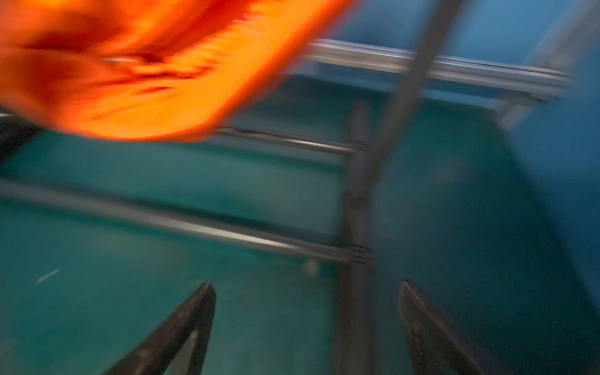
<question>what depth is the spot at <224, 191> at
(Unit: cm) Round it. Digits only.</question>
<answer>32</answer>
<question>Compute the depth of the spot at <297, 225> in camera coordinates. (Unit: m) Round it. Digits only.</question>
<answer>0.29</answer>
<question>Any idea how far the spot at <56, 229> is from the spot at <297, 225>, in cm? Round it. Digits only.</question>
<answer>31</answer>
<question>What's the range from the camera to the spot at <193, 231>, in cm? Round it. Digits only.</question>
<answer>28</answer>
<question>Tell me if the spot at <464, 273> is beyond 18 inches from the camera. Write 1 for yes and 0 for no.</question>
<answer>0</answer>
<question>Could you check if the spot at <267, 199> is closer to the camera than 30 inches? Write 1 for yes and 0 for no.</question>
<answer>1</answer>
